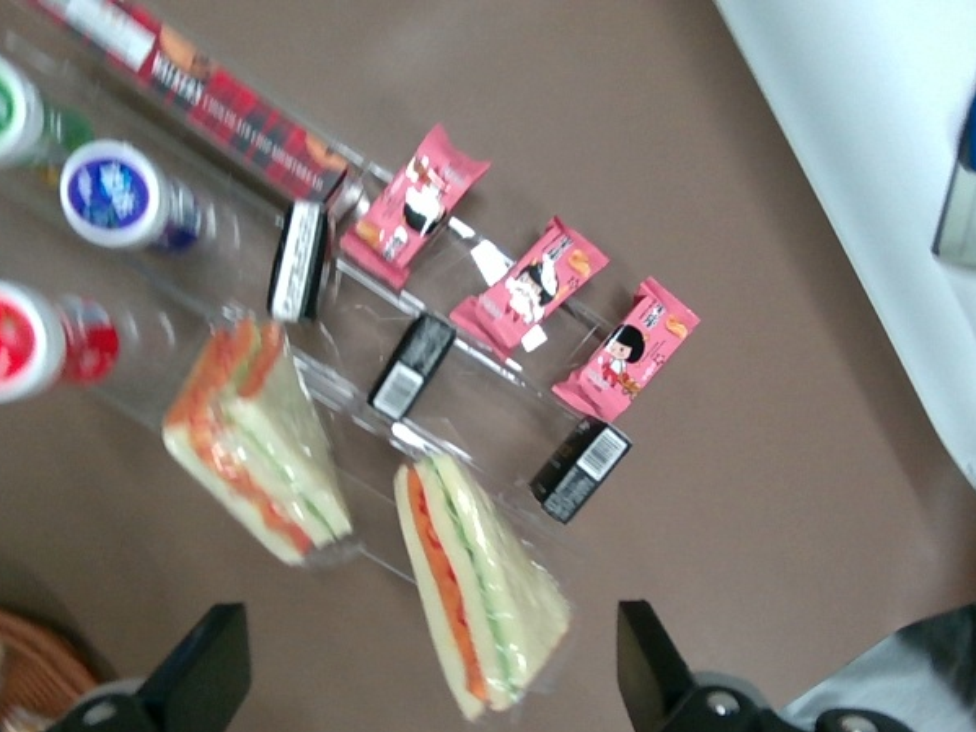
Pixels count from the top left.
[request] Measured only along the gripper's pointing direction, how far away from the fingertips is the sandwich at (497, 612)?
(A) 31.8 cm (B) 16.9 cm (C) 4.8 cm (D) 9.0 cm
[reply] (B) 16.9 cm
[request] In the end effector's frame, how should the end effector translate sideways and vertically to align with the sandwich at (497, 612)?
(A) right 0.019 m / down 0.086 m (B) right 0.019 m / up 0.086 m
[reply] (A) right 0.019 m / down 0.086 m
